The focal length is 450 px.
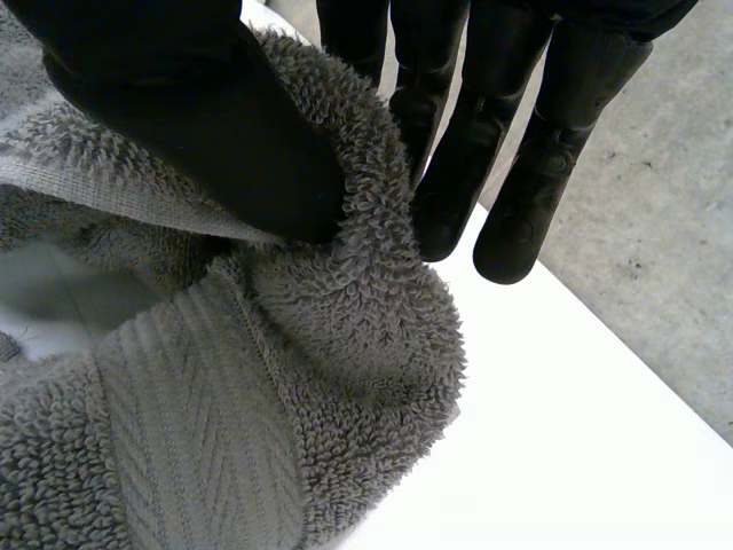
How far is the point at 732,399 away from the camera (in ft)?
1.619

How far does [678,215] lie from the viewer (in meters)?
0.504

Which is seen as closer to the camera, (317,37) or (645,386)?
(645,386)

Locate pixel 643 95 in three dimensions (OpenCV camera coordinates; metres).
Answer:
(0.321, -0.201, 0.511)

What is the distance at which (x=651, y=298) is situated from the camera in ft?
1.735

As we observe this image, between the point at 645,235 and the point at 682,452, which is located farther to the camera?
the point at 645,235

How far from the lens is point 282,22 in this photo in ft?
2.688

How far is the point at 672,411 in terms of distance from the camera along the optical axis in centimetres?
47.8

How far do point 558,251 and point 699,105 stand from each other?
21.4cm

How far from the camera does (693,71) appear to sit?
481 mm

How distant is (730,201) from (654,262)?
0.095 metres

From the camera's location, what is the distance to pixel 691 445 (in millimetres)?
448

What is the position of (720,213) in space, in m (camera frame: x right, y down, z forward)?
(0.386, -0.062, 0.481)

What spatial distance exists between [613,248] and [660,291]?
71mm

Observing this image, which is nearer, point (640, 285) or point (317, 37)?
point (640, 285)

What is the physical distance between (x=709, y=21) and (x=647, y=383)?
39.0 cm

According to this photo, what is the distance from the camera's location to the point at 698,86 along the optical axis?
481 millimetres
